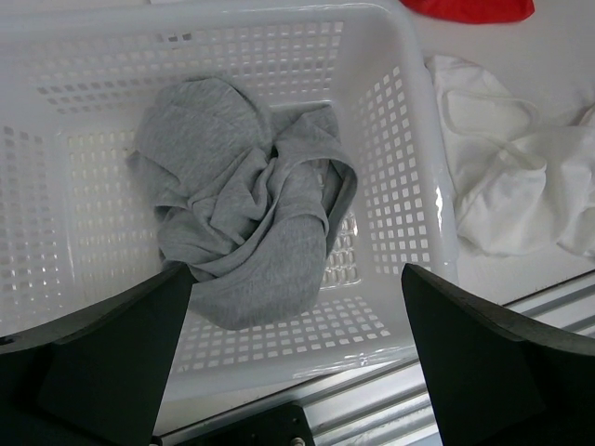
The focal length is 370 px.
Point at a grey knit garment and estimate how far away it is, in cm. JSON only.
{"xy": [230, 172], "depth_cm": 25.9}
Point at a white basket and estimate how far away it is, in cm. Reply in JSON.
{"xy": [81, 74], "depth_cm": 28.2}
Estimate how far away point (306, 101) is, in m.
0.355
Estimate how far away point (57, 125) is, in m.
0.325
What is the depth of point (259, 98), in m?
0.310
